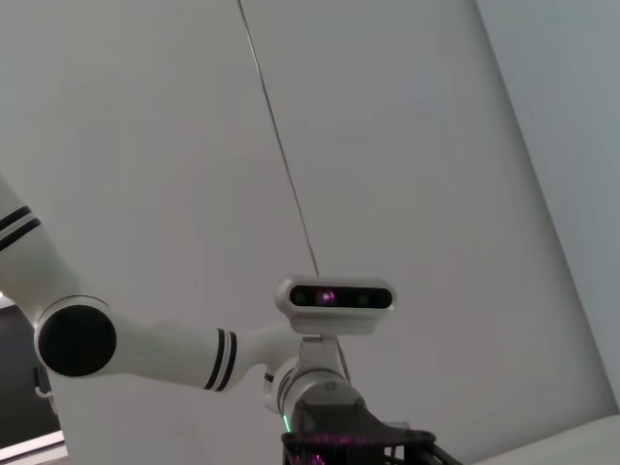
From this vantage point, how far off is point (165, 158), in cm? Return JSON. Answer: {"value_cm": 84.8}
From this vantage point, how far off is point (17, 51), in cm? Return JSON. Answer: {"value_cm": 83.5}
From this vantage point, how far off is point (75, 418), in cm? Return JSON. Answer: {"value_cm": 79.0}
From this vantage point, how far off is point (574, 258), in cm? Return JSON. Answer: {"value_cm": 89.4}
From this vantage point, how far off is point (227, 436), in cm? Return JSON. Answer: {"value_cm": 81.6}
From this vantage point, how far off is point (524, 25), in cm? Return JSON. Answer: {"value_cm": 87.1}
